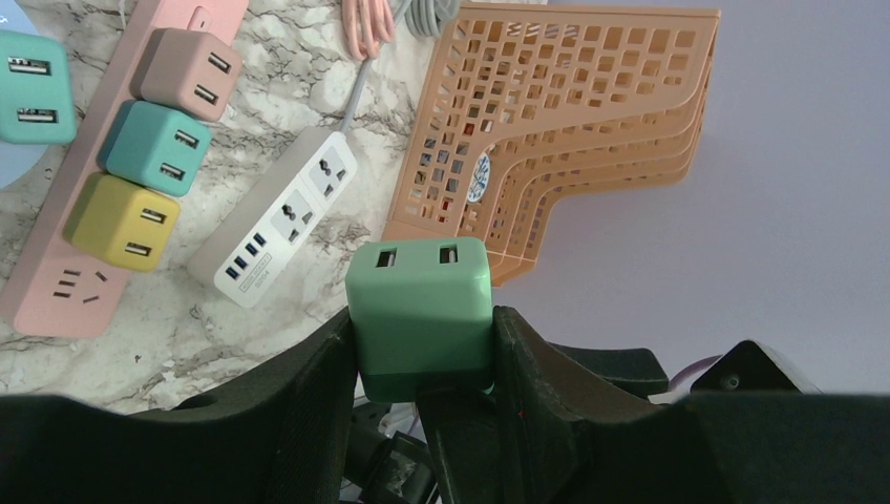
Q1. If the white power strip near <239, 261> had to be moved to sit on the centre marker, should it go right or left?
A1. right

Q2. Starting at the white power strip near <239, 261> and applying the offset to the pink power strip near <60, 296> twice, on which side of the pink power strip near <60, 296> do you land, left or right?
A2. left

